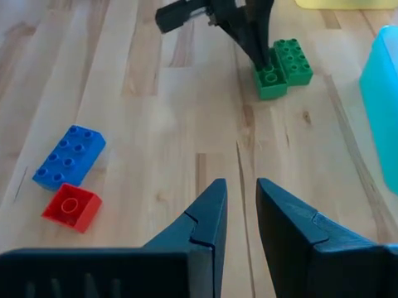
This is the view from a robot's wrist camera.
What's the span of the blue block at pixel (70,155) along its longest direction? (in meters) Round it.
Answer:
0.06 m or so.
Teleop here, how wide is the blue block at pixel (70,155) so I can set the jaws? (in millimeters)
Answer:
That'd be about 36 mm.
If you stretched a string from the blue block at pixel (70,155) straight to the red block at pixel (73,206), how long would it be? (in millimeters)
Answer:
I'd say 48 mm.
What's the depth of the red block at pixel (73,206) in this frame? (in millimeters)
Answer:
229 mm or so.
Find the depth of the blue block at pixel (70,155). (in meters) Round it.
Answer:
Approximately 0.25 m.
